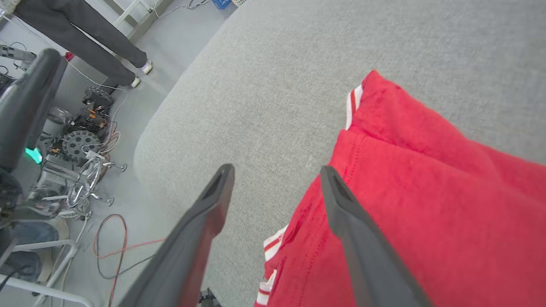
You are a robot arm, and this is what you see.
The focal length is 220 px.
<question>Which one is closer up, the surface at 480,164 or the surface at 304,80? Answer in a sentence.</question>
<answer>When the surface at 480,164 and the surface at 304,80 are compared by distance to the camera, the closer is the surface at 480,164.</answer>
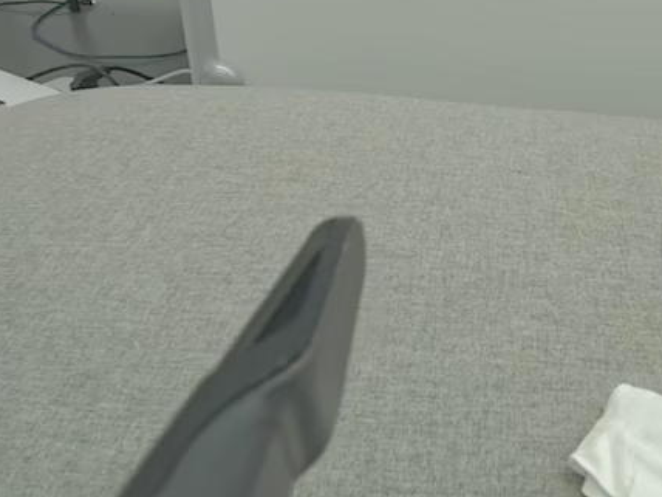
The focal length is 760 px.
<question>Which one is closer up, the surface at 367,158 or the surface at 115,301? Answer in a sentence.</question>
<answer>When the surface at 367,158 and the surface at 115,301 are compared by distance to the camera, the closer is the surface at 115,301.</answer>
